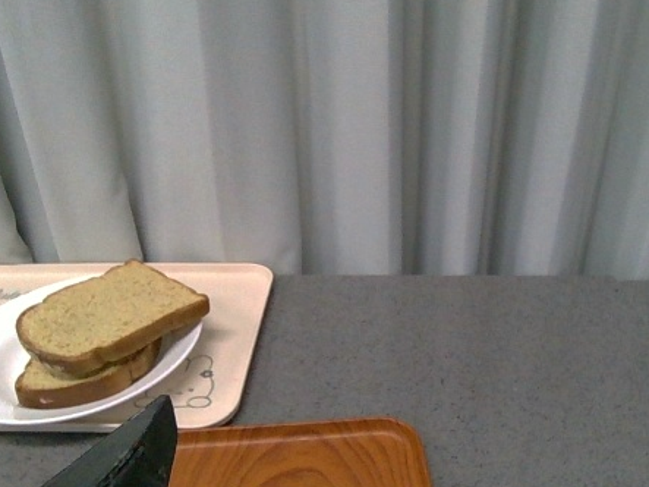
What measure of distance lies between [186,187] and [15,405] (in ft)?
0.917

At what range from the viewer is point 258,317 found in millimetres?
612

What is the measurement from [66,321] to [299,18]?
14.21 inches

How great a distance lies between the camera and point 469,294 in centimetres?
65.9

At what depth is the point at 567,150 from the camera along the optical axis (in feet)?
2.059

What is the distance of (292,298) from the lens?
2.184 feet

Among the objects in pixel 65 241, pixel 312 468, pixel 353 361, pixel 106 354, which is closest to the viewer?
pixel 312 468

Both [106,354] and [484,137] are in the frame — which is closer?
[106,354]

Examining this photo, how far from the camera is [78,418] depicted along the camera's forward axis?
490 mm

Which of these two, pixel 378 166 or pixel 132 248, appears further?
pixel 132 248

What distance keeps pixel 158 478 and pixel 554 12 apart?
0.616 metres

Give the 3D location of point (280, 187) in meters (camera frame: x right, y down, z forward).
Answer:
(-0.048, -0.063, 0.665)

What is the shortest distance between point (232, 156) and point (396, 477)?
373 millimetres

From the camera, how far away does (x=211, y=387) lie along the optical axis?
20.61 inches

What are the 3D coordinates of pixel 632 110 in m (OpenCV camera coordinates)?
(0.339, -0.146, 0.629)

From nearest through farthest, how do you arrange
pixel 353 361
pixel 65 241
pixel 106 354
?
pixel 106 354
pixel 353 361
pixel 65 241

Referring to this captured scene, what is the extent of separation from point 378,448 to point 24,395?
29.1 cm

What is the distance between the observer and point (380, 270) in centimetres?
70.5

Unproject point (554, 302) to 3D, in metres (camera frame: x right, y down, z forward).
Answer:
(0.257, 0.066, 0.635)

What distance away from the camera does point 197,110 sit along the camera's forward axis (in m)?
0.614

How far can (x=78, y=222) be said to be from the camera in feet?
2.235

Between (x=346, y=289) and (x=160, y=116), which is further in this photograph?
(x=346, y=289)

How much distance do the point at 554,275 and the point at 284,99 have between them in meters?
0.376
